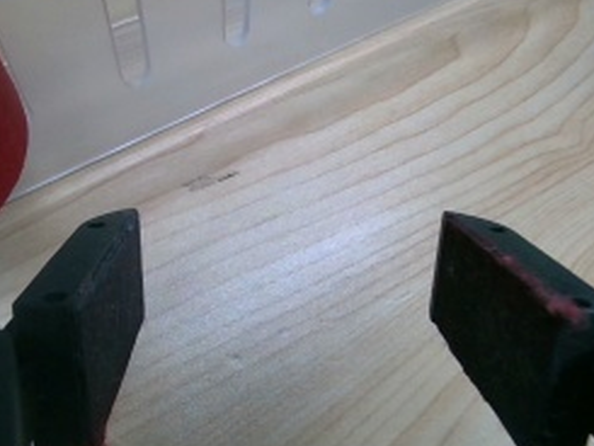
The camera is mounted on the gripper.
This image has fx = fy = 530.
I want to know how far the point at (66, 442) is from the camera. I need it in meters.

0.075 m.

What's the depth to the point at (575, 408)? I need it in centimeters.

7.9 cm.

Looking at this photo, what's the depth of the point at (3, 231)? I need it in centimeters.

20.6 cm.

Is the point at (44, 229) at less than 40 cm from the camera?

Yes.

